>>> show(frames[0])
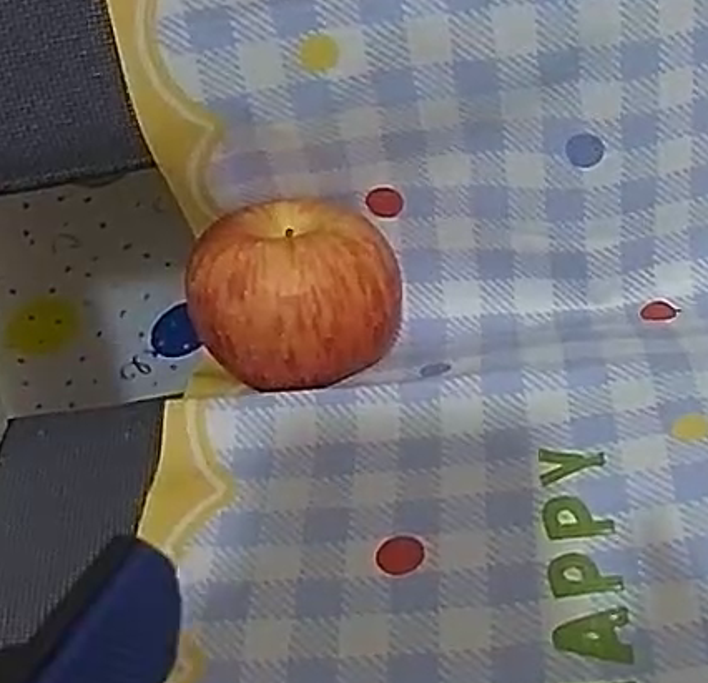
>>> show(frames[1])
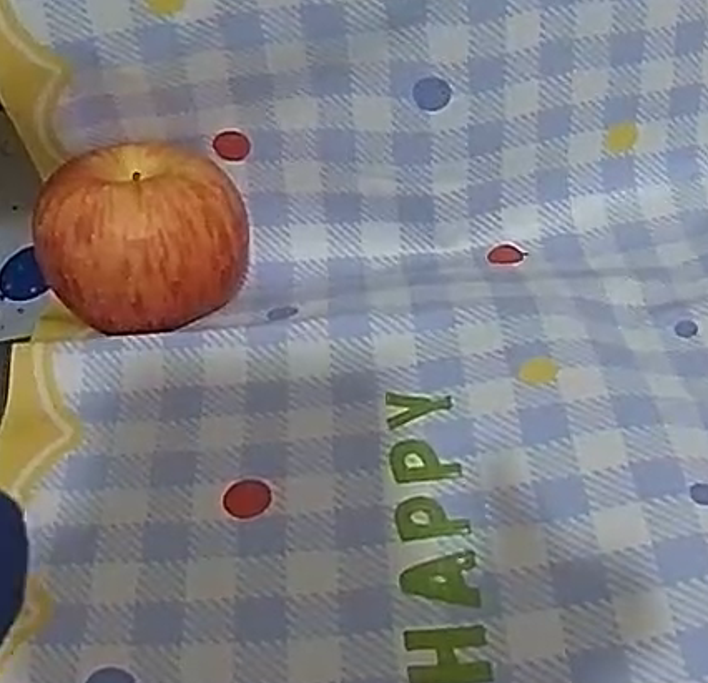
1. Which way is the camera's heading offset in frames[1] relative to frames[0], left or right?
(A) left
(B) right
(B)
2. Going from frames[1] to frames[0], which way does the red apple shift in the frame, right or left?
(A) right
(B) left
(A)
